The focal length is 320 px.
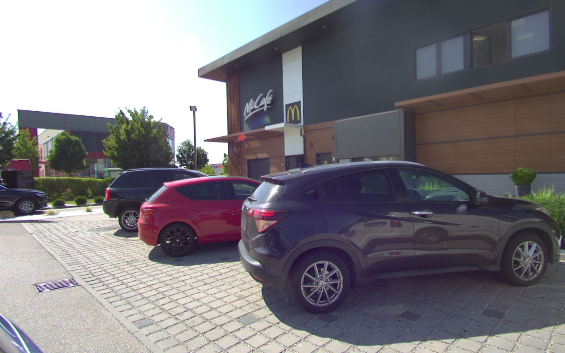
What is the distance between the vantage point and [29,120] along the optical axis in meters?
48.9

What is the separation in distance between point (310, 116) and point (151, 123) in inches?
564

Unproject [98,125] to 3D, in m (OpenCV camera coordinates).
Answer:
(-32.51, -8.84, 55.78)

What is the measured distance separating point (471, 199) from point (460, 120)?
35.1ft

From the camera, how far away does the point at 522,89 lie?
453 inches

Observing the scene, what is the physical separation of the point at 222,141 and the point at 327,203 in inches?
850

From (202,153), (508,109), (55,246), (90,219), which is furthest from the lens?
(202,153)

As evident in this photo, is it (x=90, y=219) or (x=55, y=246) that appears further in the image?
(x=90, y=219)

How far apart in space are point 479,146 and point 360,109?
5.67 meters

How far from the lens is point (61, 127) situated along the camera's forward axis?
5186 centimetres

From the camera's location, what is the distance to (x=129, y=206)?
28.4 ft

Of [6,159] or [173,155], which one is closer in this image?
[6,159]

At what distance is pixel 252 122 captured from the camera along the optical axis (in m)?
22.5

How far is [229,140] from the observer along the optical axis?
23685 mm

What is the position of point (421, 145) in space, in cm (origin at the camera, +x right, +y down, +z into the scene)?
(604, -133, 1413)

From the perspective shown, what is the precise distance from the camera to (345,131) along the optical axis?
15596mm

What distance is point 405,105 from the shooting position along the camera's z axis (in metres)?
13.4

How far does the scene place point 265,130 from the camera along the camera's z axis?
753 inches

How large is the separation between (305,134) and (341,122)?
138 inches

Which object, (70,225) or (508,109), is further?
(508,109)

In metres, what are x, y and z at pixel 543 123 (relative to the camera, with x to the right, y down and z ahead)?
(8.90, -1.74, 11.22)

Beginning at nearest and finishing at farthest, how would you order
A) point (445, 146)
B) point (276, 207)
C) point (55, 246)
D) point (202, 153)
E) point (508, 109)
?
point (276, 207) → point (55, 246) → point (508, 109) → point (445, 146) → point (202, 153)

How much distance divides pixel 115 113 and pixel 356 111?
18.3m
